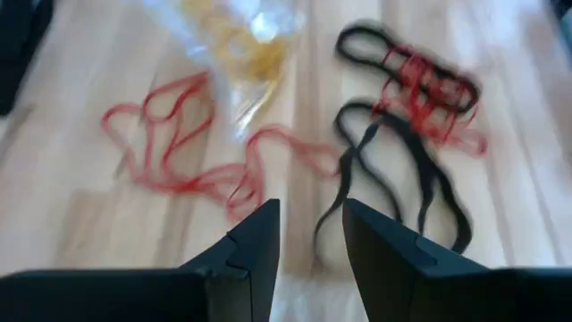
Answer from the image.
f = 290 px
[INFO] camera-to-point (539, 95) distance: 0.306 m
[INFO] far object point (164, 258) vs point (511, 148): Point (511, 148)
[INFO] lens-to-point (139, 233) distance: 0.202 m
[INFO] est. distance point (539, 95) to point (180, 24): 0.379 m
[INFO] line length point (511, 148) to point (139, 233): 0.331 m
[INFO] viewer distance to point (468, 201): 0.245 m
